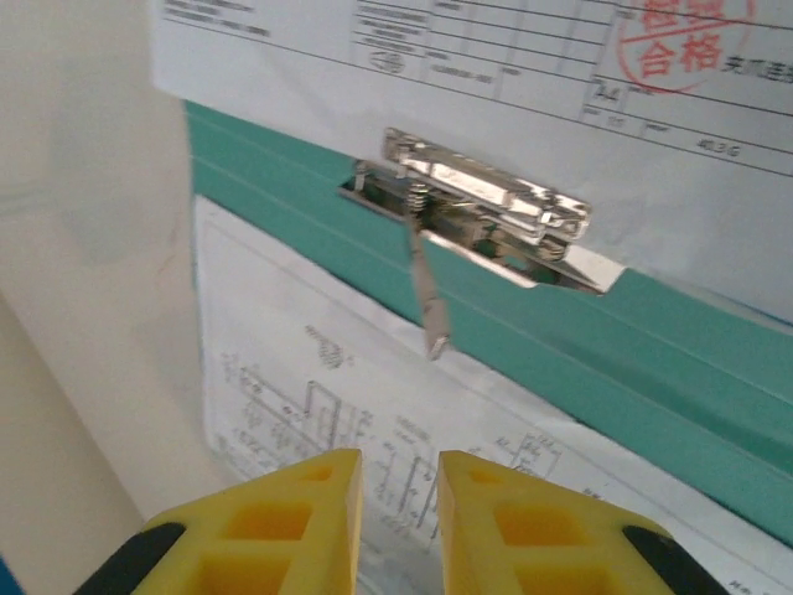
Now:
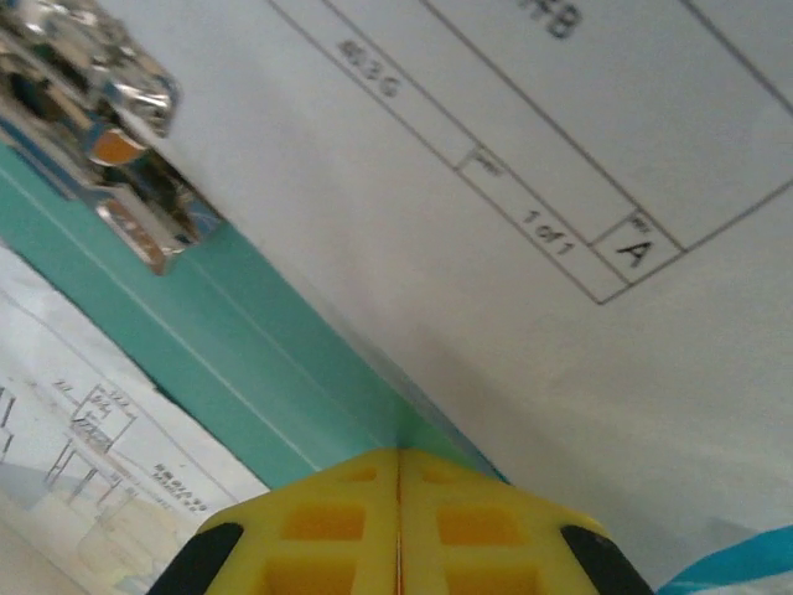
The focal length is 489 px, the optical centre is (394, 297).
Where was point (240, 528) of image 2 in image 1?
on the gripper
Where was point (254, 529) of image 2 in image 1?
on the gripper
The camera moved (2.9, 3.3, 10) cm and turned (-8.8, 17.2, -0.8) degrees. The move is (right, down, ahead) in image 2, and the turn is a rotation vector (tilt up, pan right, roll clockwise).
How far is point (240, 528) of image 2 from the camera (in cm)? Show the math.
Match in image 1: it moves with the camera, so can't triangulate
Depth by eye: about 6.3 cm
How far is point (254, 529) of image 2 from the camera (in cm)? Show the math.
Match in image 1: it moves with the camera, so can't triangulate
Depth by eye: about 6.3 cm
